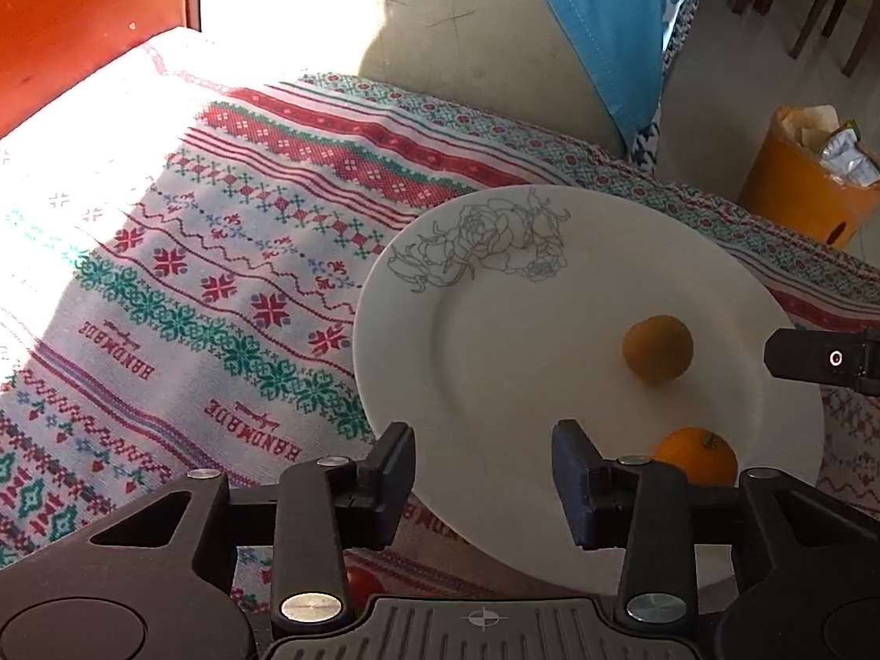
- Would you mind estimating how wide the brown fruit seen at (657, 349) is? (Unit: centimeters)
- ~2.9 cm
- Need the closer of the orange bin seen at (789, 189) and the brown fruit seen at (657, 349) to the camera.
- the brown fruit
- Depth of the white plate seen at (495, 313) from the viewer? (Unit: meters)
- ~0.248 m
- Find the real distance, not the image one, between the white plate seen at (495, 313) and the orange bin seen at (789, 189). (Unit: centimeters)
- ~58.4 cm
